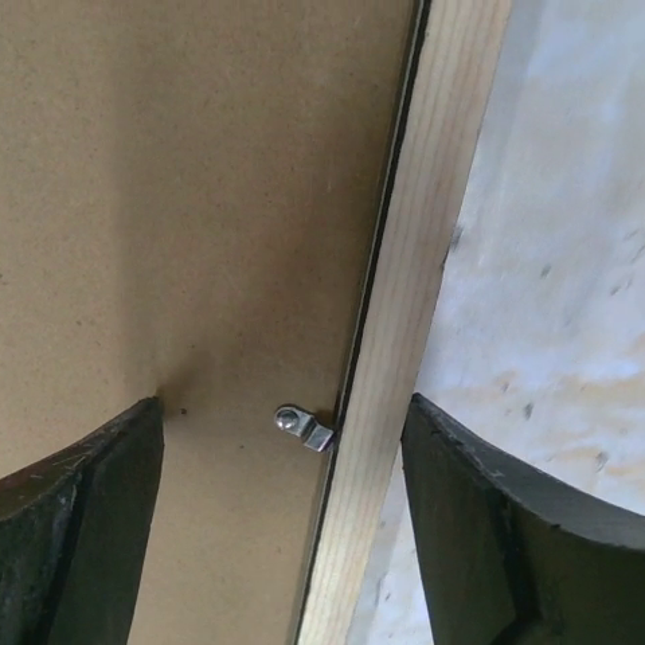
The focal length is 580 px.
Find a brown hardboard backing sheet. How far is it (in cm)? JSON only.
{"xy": [50, 187], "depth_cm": 13.0}
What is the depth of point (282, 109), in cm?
12.4
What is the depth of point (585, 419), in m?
0.164
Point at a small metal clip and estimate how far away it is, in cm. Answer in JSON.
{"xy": [296, 422], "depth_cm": 15.4}
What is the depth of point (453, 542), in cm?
10.0
